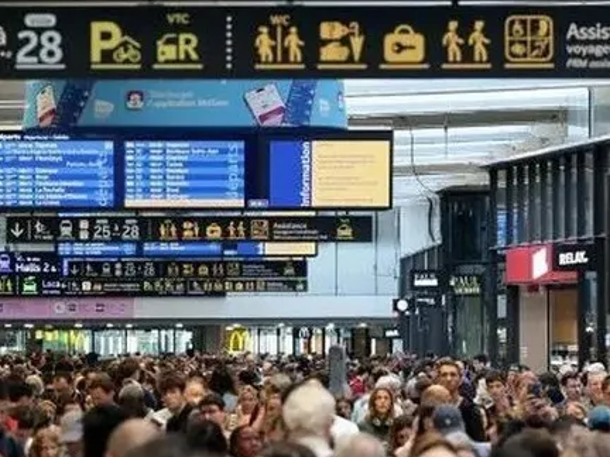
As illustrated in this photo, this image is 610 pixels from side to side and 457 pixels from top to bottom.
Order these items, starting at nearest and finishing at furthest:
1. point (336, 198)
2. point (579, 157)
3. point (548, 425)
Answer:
1. point (548, 425)
2. point (336, 198)
3. point (579, 157)

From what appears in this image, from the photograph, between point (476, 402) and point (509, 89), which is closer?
point (476, 402)

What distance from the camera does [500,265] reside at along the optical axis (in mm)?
52498

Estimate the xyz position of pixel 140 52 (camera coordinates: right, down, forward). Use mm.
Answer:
(-959, -1025, 15071)

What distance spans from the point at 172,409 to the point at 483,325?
39.2 m

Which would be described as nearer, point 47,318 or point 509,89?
point 509,89

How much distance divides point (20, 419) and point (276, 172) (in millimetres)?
12866

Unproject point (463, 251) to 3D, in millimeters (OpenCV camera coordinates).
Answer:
(3544, 523, 57963)

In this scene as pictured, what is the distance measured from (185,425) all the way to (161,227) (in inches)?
864

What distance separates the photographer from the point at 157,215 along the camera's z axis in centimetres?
3127

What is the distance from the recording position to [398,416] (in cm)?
1642

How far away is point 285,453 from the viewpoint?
8.46 metres

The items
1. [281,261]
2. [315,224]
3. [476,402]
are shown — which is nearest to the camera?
[476,402]

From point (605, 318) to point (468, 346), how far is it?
17.1 metres

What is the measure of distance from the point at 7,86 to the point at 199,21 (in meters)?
17.9

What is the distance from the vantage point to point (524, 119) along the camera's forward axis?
146ft

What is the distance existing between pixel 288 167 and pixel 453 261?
96.6ft

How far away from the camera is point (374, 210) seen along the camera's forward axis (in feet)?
99.4

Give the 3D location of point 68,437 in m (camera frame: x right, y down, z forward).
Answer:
(-1.12, 1.00, 12.23)

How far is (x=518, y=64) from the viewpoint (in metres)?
15.2

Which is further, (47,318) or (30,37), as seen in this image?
(47,318)

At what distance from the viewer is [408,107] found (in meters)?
40.1

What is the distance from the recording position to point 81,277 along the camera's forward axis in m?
53.3
